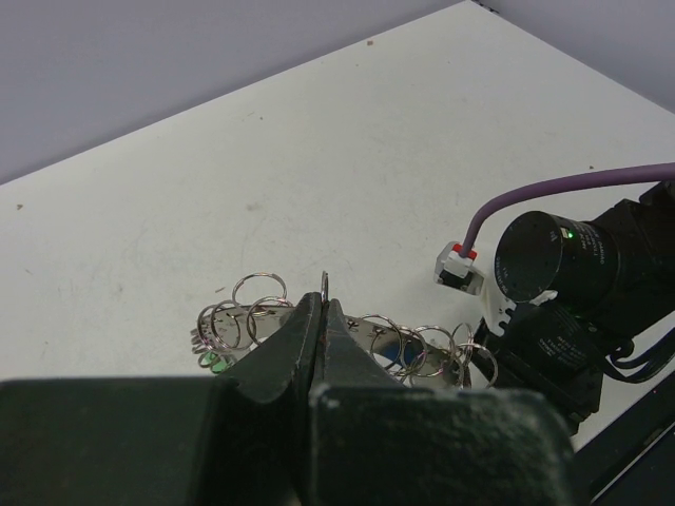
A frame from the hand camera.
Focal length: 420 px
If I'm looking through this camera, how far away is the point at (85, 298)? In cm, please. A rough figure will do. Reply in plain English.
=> The range from the camera to the point at (85, 298) is 50 centimetres.
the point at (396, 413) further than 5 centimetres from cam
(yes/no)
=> No.
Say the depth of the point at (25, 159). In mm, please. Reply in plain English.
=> The estimated depth of the point at (25, 159) from the camera is 606 millimetres.
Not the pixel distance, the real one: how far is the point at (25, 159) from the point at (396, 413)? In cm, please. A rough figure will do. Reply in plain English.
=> The distance separating the point at (25, 159) and the point at (396, 413) is roughly 75 centimetres.
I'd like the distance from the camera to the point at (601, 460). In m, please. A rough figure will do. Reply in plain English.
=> The point at (601, 460) lies at roughly 0.38 metres from the camera.
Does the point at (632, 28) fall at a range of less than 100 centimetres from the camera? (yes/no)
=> Yes.
